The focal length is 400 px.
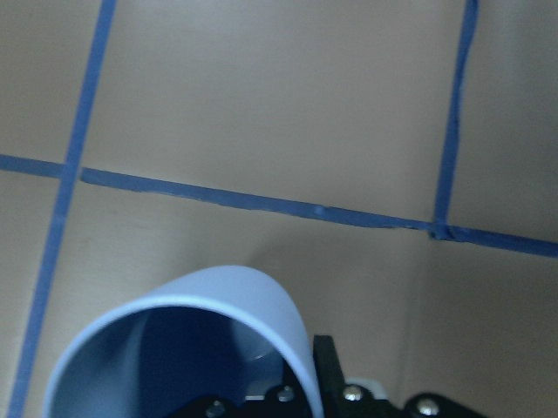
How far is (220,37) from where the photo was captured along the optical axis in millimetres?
274

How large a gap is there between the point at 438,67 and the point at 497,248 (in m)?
0.126

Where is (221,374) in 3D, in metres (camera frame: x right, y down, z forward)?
(-0.032, 0.086, 0.210)

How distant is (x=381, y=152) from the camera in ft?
0.875

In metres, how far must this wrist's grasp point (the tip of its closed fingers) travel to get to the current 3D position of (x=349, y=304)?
0.104

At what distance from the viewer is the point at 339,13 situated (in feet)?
0.902

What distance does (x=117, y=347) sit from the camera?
0.517 feet

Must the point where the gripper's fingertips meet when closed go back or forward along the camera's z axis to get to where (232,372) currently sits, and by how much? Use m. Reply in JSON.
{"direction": "forward", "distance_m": 0.054}

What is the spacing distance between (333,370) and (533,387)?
20.0 cm

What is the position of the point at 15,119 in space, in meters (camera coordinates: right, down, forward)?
(-0.181, -0.060, 0.272)

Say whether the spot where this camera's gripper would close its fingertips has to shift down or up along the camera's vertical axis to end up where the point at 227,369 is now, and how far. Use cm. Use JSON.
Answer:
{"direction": "down", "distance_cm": 2.8}

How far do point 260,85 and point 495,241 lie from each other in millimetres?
186

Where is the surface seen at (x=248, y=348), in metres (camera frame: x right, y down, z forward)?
(-0.019, 0.078, 0.224)

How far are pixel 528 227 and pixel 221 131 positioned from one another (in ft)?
0.692

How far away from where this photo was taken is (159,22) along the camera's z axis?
276 mm

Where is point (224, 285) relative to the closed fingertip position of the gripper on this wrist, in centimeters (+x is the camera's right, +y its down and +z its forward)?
(-3.6, -2.7, 0.4)

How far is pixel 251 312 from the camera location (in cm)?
14.0

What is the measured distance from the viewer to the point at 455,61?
0.891 ft

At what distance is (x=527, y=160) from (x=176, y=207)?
0.234 m

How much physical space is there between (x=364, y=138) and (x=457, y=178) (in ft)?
0.217

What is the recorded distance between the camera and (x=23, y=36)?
0.907 ft

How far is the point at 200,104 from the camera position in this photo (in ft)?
0.888
